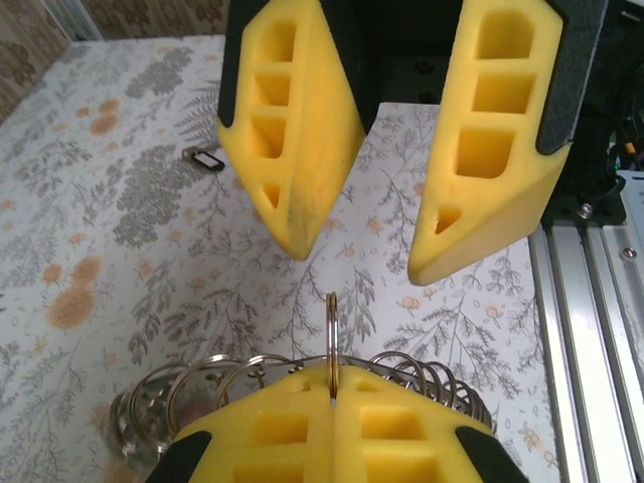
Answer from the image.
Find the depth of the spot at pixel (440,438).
6.1 cm
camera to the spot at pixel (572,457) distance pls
26.6 cm
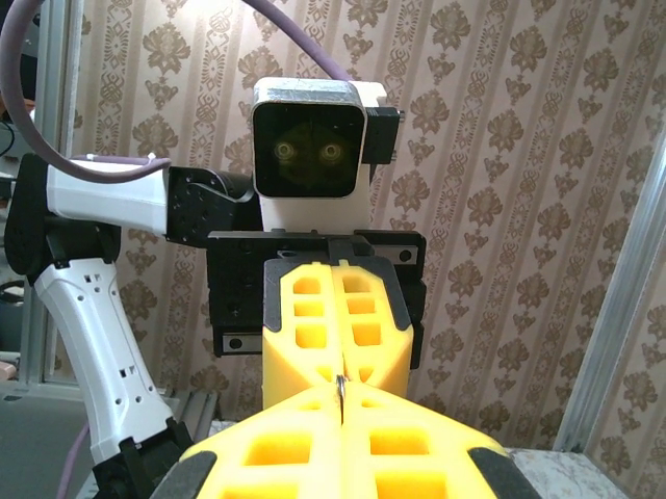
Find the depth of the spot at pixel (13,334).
69.3 cm
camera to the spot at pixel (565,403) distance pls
83.8 cm
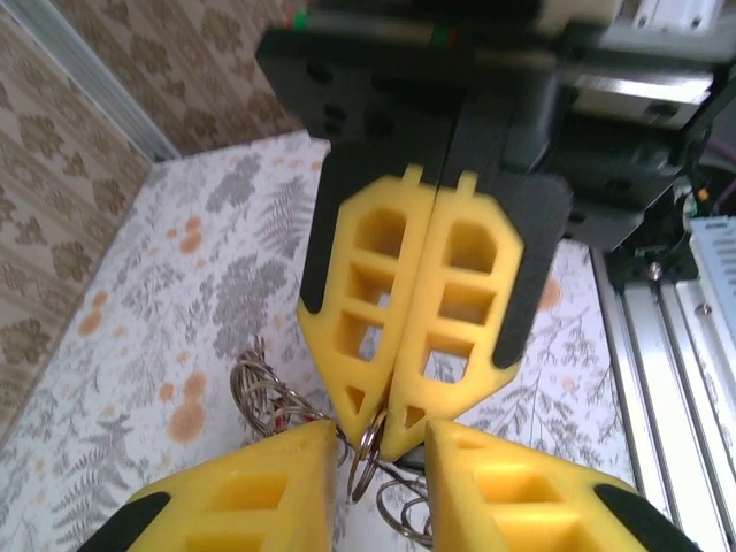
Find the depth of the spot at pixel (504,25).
9.5 cm
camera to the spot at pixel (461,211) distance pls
9.4 cm
